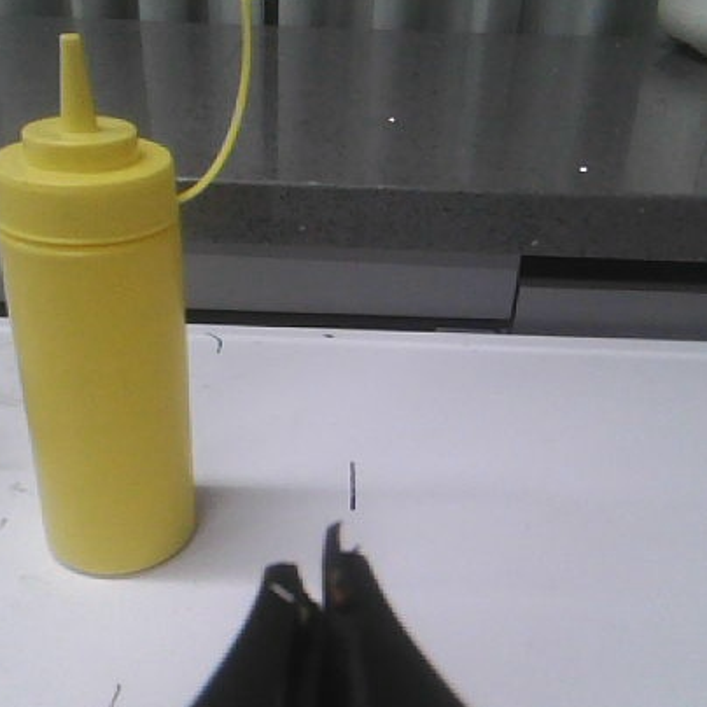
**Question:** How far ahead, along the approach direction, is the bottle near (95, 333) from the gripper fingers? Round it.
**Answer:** approx. 18 centimeters

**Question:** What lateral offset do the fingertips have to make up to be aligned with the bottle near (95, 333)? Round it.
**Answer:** left by 7 centimeters

